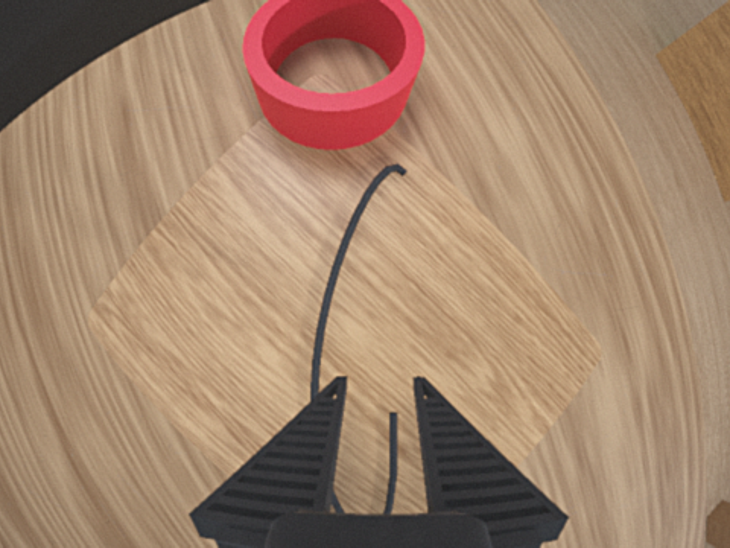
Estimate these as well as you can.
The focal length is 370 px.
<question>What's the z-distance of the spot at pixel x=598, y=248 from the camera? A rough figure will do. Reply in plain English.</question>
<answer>The picture puts the spot at pixel x=598, y=248 at a depth of 22 centimeters.</answer>
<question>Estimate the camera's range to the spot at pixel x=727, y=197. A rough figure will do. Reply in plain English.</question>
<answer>The z-distance from the camera to the spot at pixel x=727, y=197 is 118 centimeters.</answer>
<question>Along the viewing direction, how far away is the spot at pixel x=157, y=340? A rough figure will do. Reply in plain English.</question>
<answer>Along the camera's viewing axis, the spot at pixel x=157, y=340 is 19 centimeters out.</answer>
